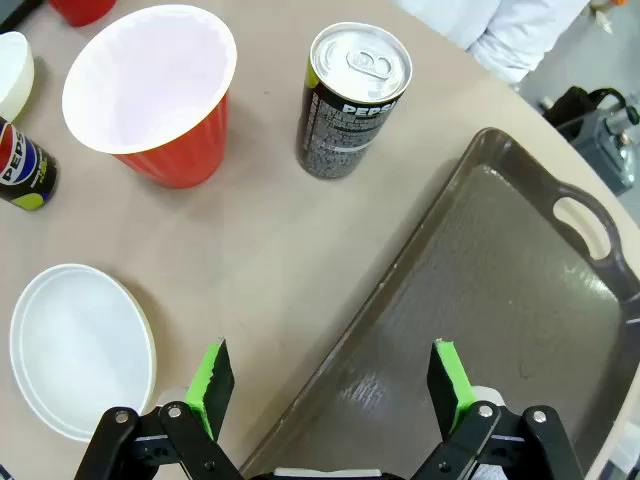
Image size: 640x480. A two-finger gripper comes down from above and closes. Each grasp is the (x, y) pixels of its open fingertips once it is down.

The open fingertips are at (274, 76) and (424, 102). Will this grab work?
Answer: Yes

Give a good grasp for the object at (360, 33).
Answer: [[289, 71], [412, 112]]

